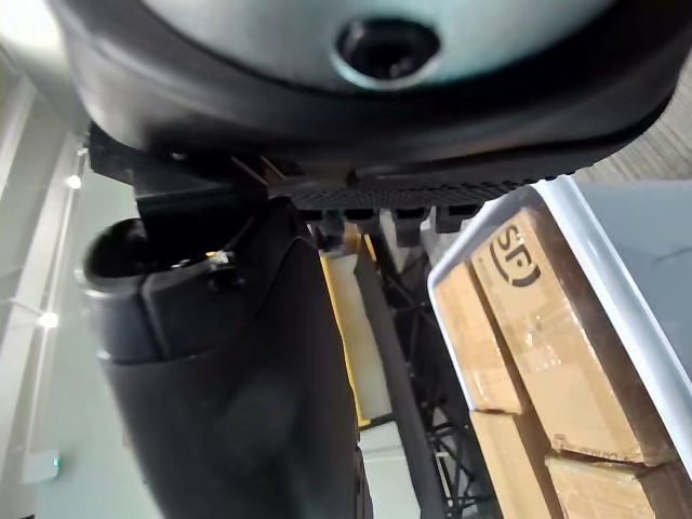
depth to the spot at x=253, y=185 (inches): 2.4
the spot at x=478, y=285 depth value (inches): 18.2
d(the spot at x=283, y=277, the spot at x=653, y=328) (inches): 12.3
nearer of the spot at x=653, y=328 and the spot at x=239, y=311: spot at x=239, y=311
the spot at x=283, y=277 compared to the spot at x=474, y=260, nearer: spot at x=283, y=277
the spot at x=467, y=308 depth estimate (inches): 19.1
